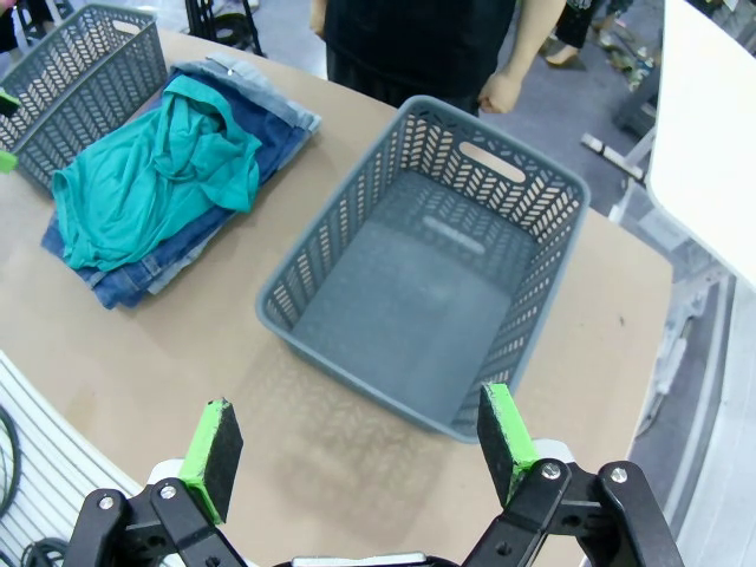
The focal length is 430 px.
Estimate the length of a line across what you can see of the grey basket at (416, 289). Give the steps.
Physical span ≈ 22.2 cm
Edges: (327, 203), (543, 324)
Span in pixels = √((543 - 327)² + (324 - 203)²) = 248 px
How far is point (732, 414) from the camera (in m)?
1.238
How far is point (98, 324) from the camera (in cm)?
44.6
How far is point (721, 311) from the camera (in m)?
1.526
